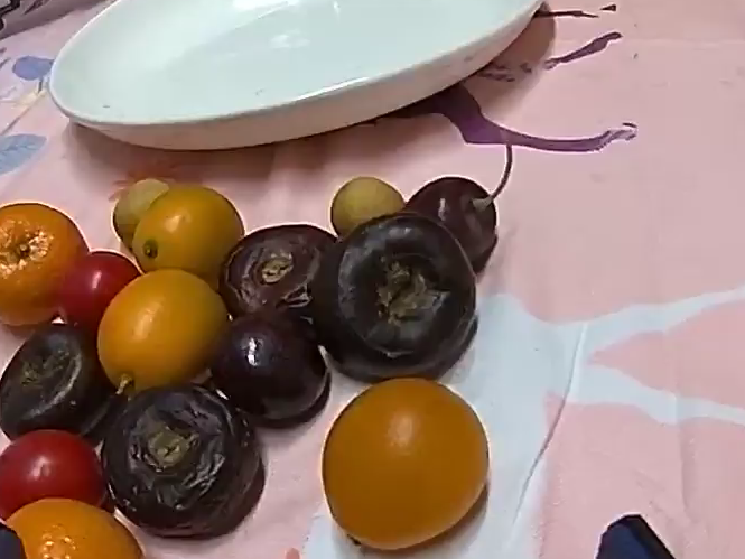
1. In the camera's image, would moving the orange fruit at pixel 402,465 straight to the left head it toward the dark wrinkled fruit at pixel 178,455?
yes
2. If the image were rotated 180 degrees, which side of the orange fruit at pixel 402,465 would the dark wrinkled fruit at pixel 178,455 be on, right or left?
right
